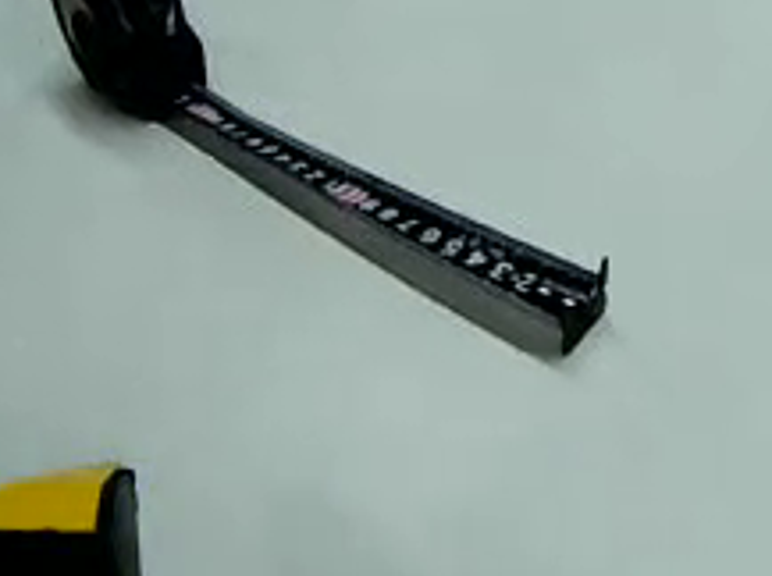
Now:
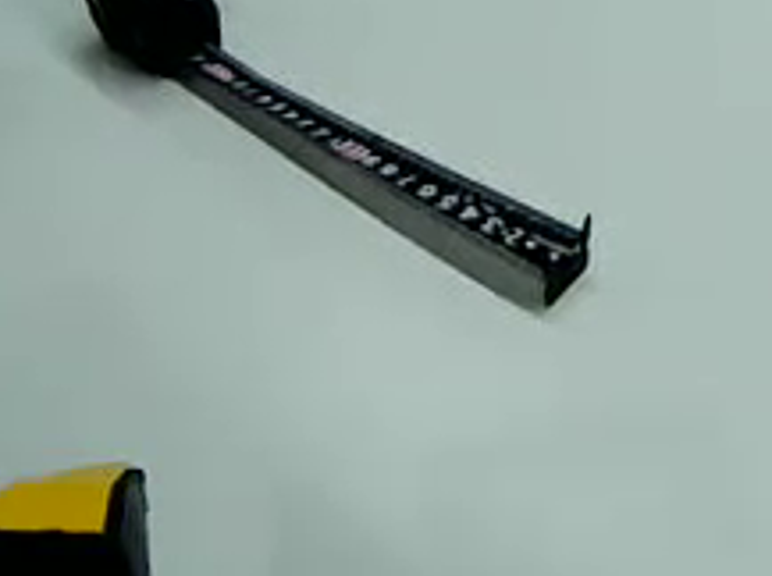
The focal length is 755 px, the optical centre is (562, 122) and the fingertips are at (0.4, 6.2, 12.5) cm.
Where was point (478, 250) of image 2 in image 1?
[488, 298]
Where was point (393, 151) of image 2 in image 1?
[392, 194]
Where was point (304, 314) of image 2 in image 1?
[305, 373]
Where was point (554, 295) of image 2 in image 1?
[570, 343]
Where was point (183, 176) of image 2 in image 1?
[173, 223]
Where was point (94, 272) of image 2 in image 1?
[82, 330]
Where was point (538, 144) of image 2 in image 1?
[545, 178]
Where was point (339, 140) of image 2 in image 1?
[335, 183]
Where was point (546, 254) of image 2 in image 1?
[560, 300]
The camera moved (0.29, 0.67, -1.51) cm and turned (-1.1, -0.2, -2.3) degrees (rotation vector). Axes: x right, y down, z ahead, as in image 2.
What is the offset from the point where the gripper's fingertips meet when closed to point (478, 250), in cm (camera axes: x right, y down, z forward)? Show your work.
Same point in image 1: (488, 298)
Lens distortion: small
With the camera's turn undone = (488, 298) rotated by (1.1, 0.2, 2.3) degrees = (484, 280)
Shift in y = 280 − 250 = 30 px
Pixels from centre = 280 − 122 = 158 px
Depth = (focal length × move down − pixels from centre × move ahead) ÷ shift = (755 × 0.67 − 158 × (-1.51)) ÷ 30 = (505.85 − (-238.58)) ÷ 30 = 744.43 ÷ 30 = 24.8 cm
Right of the camera = (x − centre x) × depth ÷ focal length = (478 − 562) × 24.8 ÷ 755 = -2.8 cm
Down from the camera = (y − centre y) × depth ÷ focal length = (250 − 122) × 24.8 ÷ 755 = 4.2 cm
From the fingertips = (right, down, depth) − fingertips = (-2.8, 4.2, 24.8) − (0.4, 6.2, 12.5) = (-3.2, -2.0, 12.3) cm
Between the fingers? no
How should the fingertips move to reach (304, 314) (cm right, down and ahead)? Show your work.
Same point in image 1: (305, 373)
Lens distortion: too large to triangulate
Depth ≈ 23.4 cm
Right of the camera ≈ -8.5 cm
Down from the camera ≈ 6.4 cm
From the fingertips = (right, down, depth) − fingertips = (-8.5, 6.4, 23.4) − (0.4, 6.2, 12.5) = (-8.9, 0.2, 10.9) cm
Between the fingers? no
